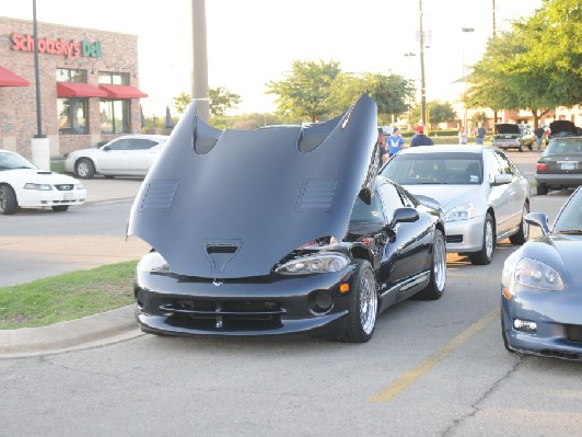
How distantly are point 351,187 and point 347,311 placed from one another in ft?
3.67

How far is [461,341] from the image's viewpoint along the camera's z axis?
24.9ft

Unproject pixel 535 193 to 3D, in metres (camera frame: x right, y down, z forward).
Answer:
(6.75, -0.69, 25.51)

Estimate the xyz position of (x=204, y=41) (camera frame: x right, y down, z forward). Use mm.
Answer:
(-953, -1941, 10074)

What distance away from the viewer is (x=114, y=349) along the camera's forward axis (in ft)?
24.6

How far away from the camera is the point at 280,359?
276 inches

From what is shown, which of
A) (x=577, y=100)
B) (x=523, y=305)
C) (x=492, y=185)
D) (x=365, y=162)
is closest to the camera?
(x=523, y=305)

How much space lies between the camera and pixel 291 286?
7.03 metres

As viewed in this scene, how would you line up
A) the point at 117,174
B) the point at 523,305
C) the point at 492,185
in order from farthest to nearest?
the point at 117,174, the point at 492,185, the point at 523,305

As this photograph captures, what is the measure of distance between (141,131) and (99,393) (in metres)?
44.9

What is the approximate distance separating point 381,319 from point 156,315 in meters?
2.33

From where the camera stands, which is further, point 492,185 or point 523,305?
point 492,185

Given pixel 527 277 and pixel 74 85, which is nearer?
pixel 527 277

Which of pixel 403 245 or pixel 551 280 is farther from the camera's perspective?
pixel 403 245

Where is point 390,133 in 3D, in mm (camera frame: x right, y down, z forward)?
(2360, -2034, 21986)

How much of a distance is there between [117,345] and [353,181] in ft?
7.92

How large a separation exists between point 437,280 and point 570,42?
82.5ft

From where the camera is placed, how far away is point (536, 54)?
114 ft

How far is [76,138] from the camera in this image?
138 feet

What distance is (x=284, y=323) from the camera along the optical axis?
23.0 feet

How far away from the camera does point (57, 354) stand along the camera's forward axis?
7378 millimetres

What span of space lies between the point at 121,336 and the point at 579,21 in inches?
1096

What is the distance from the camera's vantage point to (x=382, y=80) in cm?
6897
